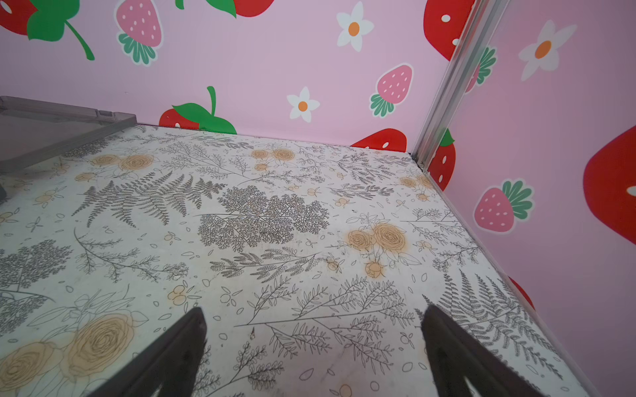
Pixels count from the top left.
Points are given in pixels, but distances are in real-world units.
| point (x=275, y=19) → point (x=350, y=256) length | 367 mm. |
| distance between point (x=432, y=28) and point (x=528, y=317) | 413 mm. |
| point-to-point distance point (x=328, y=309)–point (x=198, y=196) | 206 mm. |
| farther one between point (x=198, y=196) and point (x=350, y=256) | Point (x=198, y=196). |
